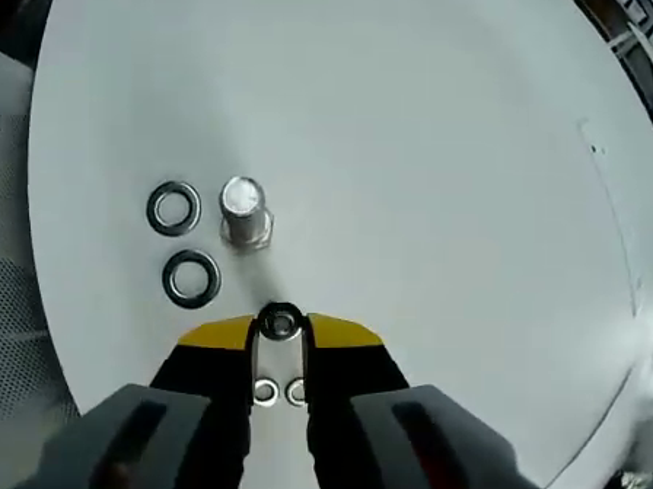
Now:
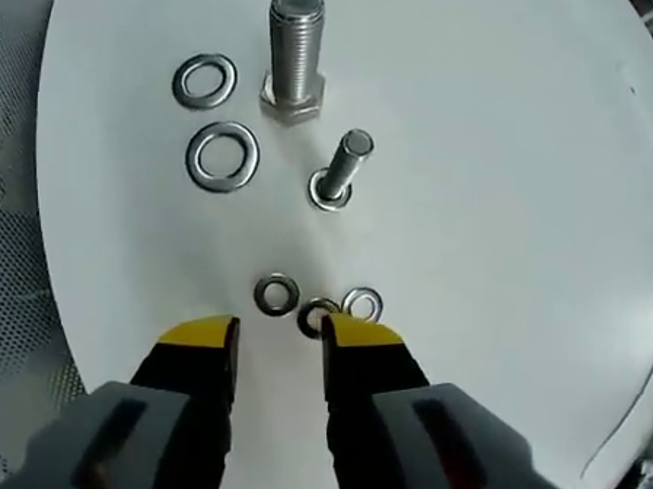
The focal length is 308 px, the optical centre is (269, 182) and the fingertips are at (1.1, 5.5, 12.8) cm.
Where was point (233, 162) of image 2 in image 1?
[201, 284]
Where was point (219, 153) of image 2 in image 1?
[189, 276]
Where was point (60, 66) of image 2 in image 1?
[46, 167]
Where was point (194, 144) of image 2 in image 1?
[168, 268]
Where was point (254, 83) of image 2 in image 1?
[215, 214]
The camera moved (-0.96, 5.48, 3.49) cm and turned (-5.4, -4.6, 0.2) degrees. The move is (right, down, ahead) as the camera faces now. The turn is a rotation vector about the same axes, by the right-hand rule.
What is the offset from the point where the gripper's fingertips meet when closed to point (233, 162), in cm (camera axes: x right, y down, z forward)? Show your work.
Same point in image 1: (201, 284)
Lens distortion: too large to triangulate
Depth ≈ 14.7 cm
Right of the camera = (x - centre x) × depth / focal length = (233 - 269) × 14.7 / 308 = -1.7 cm
Down from the camera = (y - centre y) × depth / focal length = (162 - 182) × 14.7 / 308 = -1.0 cm
Offset = (right, down, depth) - fingertips = (-1.7, -1.0, 14.7) - (1.1, 5.5, 12.8) = (-2.8, -6.5, 1.9) cm
Between the fingers? no
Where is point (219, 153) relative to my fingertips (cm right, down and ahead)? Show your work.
Same point in image 1: (189, 276)
Lens distortion: too large to triangulate
Depth ≈ 14.8 cm
Right of the camera = (x - centre x) × depth / focal length = (219 - 269) × 14.8 / 308 = -2.4 cm
Down from the camera = (y - centre y) × depth / focal length = (153 - 182) × 14.8 / 308 = -1.4 cm
Offset = (right, down, depth) - fingertips = (-2.4, -1.4, 14.8) - (1.1, 5.5, 12.8) = (-3.5, -6.9, 2.0) cm
Between the fingers? no
